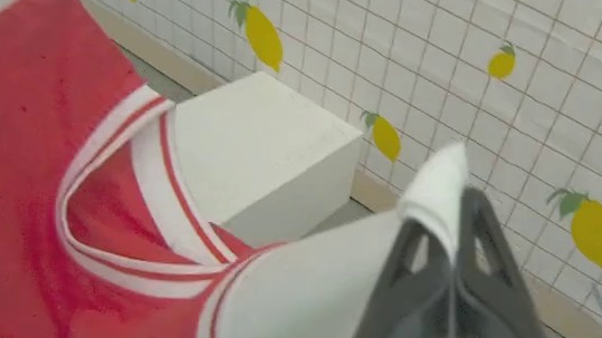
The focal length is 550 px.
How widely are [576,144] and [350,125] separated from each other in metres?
0.360

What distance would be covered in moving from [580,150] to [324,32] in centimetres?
40.4

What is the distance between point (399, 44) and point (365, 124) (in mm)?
153

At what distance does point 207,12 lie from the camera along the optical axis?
0.978 metres

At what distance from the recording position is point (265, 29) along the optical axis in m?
0.902

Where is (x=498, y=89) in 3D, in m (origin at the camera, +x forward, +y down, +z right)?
(0.658, -0.100, 0.247)

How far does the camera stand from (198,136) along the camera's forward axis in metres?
0.815

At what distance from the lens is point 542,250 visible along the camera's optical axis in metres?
0.718

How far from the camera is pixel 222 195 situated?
73.0 centimetres

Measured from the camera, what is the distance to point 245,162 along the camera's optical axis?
78.1cm

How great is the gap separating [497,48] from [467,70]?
5.5cm

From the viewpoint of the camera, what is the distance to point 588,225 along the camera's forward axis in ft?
2.134

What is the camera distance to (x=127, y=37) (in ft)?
3.893

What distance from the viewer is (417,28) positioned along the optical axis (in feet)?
2.303

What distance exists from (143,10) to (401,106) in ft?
1.880

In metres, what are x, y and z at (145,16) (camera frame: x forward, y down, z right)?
(1.107, -0.286, -0.280)

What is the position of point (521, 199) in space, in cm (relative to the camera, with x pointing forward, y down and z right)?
(70.5, 4.2, 29.7)
